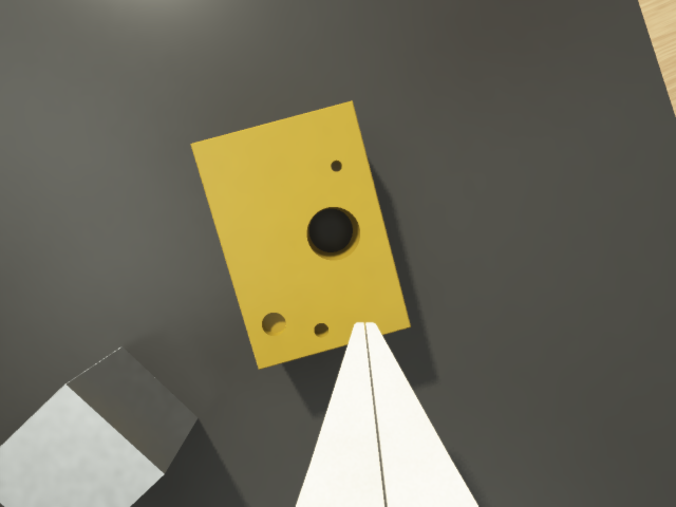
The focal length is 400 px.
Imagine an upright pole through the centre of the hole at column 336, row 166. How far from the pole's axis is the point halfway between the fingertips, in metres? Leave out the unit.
0.062
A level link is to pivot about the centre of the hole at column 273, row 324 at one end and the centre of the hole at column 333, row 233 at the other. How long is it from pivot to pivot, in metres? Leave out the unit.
0.052
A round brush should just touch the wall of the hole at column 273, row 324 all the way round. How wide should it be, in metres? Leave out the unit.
0.012
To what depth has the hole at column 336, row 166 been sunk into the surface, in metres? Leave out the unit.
0.007
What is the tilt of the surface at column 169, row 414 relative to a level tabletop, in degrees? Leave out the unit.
90
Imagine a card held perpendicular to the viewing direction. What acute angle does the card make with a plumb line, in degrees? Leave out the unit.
84
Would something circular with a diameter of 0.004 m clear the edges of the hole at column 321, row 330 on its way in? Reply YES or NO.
YES
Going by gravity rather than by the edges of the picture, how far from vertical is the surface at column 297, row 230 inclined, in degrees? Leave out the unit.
90
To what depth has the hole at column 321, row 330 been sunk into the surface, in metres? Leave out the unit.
0.008
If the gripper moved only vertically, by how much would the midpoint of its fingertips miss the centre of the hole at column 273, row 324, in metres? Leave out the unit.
0.040
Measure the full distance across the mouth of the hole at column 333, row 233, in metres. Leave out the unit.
0.025
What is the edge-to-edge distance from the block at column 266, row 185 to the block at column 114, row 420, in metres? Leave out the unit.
0.062
